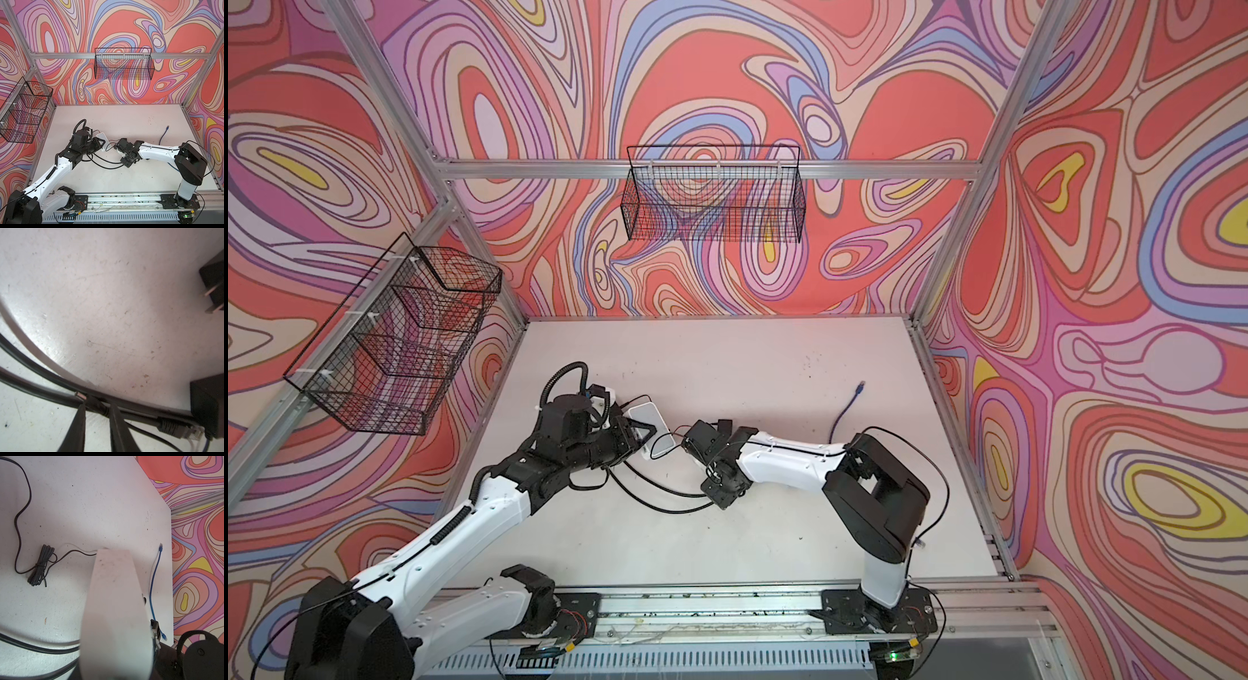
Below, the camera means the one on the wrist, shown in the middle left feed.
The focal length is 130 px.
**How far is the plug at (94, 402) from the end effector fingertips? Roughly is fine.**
roughly 1 cm

